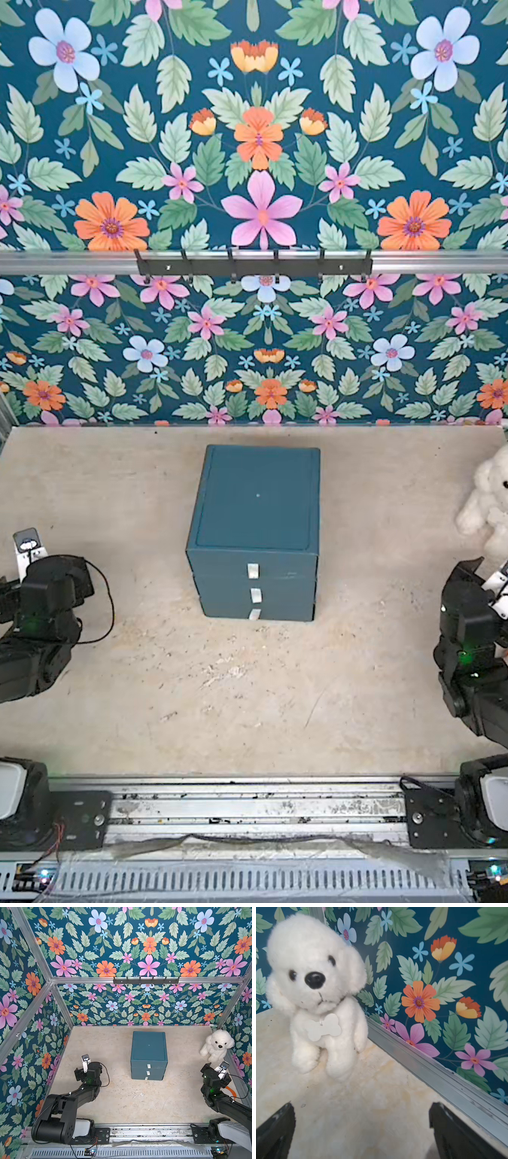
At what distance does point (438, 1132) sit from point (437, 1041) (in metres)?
0.258

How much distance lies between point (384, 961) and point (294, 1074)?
303 millimetres

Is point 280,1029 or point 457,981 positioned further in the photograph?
point 280,1029

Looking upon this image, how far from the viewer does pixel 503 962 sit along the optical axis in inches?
8.63

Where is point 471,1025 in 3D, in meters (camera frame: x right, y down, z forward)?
(0.154, -0.013, 0.280)

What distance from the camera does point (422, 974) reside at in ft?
0.973

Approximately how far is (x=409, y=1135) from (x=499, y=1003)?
0.220m

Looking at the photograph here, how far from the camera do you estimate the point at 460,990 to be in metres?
0.268

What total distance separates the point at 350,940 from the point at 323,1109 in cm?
39.7

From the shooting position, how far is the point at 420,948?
0.907 ft

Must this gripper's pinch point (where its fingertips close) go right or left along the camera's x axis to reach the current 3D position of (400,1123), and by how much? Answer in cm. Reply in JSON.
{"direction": "right", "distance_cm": 4.0}

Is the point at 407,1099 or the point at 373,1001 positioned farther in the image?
the point at 373,1001

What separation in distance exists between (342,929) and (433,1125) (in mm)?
468

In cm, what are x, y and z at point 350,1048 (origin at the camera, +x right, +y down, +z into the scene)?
(-5.5, 2.4, 23.9)

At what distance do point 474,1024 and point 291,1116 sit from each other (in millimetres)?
297

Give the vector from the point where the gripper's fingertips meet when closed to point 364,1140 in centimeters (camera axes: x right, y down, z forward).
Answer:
(-0.8, 8.2, 9.2)

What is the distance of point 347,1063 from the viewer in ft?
0.772

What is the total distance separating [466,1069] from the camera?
319mm

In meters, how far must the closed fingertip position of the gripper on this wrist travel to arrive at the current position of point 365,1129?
0.126

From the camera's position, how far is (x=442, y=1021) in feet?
1.020

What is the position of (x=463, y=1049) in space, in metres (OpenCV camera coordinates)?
(0.154, 0.030, 0.307)

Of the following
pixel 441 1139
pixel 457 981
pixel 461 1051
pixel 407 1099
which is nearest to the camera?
pixel 441 1139

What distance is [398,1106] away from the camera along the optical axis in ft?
0.732

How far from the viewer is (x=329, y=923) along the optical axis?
41.4 centimetres

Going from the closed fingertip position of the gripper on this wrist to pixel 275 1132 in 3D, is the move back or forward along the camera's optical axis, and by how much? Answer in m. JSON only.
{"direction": "back", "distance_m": 0.023}

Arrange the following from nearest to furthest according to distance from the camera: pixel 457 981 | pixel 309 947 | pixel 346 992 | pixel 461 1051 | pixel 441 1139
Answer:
pixel 441 1139 → pixel 309 947 → pixel 346 992 → pixel 457 981 → pixel 461 1051

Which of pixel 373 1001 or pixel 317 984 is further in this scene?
pixel 373 1001
